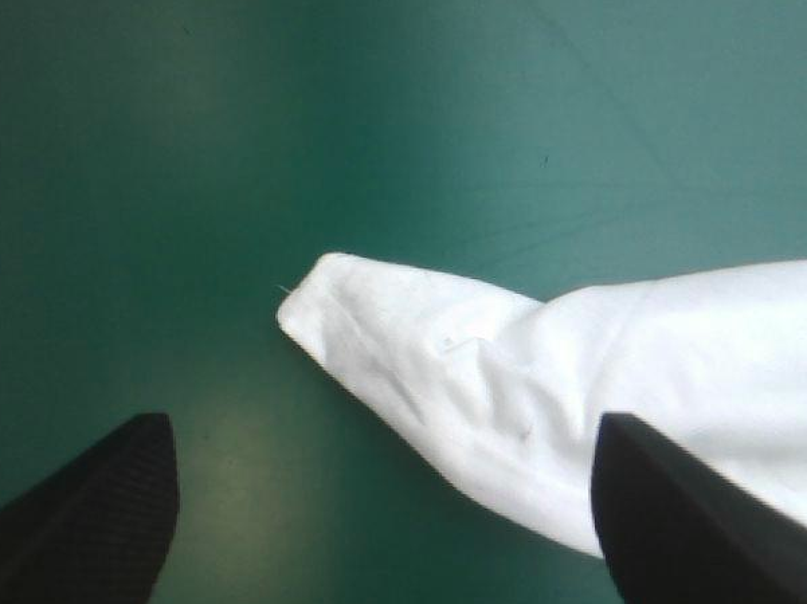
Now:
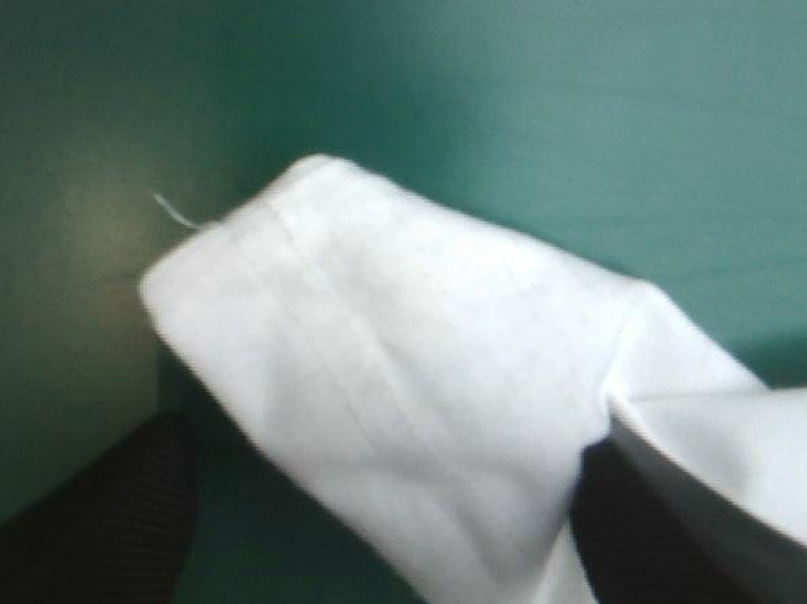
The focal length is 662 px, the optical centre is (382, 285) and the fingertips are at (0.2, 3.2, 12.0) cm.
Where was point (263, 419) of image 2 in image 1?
[323, 357]
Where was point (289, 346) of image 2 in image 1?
[327, 327]
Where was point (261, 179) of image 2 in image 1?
[306, 268]
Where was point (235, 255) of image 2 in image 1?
[302, 298]
